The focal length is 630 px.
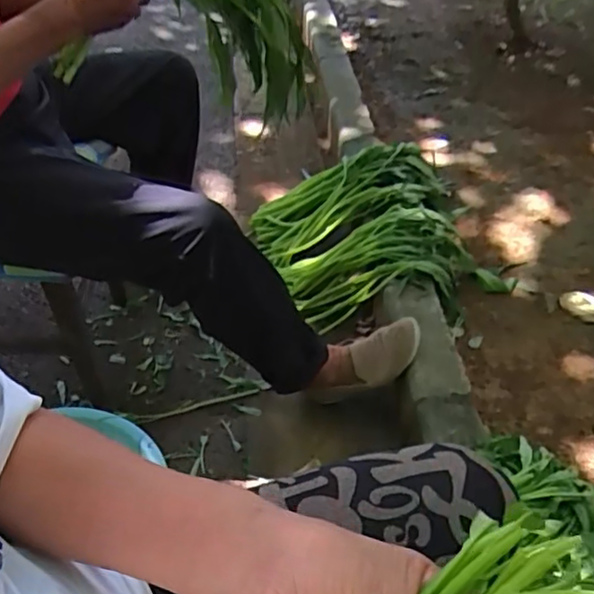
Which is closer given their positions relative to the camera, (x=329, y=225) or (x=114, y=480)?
(x=114, y=480)

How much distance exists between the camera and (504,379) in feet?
3.561

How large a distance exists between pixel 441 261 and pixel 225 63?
1.618 feet

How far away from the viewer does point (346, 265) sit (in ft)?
3.885

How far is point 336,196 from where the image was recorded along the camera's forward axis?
4.182ft

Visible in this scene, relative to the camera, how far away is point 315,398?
3.456 ft

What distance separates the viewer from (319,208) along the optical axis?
1.284 meters

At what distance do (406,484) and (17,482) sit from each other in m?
0.299

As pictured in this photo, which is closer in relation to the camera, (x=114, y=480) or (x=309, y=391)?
(x=114, y=480)

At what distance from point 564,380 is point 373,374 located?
348mm

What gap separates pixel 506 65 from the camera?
185.5cm

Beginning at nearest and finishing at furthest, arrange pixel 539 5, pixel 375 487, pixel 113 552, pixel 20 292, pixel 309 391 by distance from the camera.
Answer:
pixel 113 552, pixel 375 487, pixel 309 391, pixel 20 292, pixel 539 5

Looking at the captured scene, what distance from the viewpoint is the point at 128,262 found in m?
0.775

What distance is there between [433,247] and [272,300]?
429mm

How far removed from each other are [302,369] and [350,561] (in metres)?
0.660

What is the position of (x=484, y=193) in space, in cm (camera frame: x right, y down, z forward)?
(41.9, -22.9, 146.0)

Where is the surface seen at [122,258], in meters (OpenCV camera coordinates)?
(-0.217, -0.047, 0.771)

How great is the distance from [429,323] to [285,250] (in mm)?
365

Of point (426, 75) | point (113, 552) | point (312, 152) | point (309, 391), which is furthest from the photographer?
point (426, 75)

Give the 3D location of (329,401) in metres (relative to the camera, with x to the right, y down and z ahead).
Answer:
(0.054, 0.177, 1.051)

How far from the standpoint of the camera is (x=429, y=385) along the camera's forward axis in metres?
0.954

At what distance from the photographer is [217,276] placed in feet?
2.610

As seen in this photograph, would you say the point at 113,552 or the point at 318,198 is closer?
the point at 113,552
